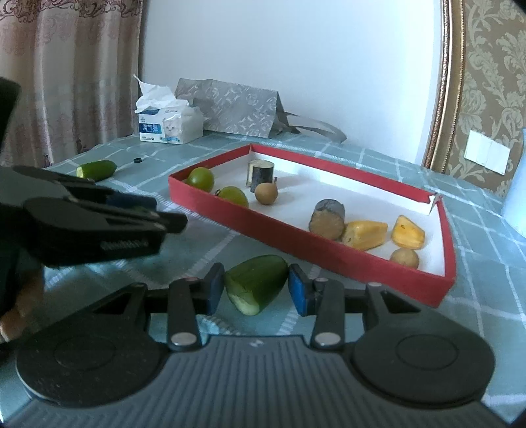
> which is tinier in reality, the small cucumber near [252, 282] or the tissue box near [170, 125]? Answer in JSON.
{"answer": "small cucumber"}
> With the red tray near [426, 287] as the destination, does the tissue box near [170, 125] travel closer to the camera or farther from the camera? Answer in JSON.
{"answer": "closer"}
> Which vertical direction in the frame gets the tissue box near [170, 125] over to the small cucumber near [252, 282]? Answer in JSON.
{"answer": "down"}
> For the red tray near [426, 287] to reach the tissue box near [170, 125], which vertical direction in the image does it need to move? Answer in JSON.
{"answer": "up"}
> in this photo, which way does the red tray near [426, 287] have to slide to end up at the small cucumber near [252, 282]: right or left? Answer in JSON.
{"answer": "left"}
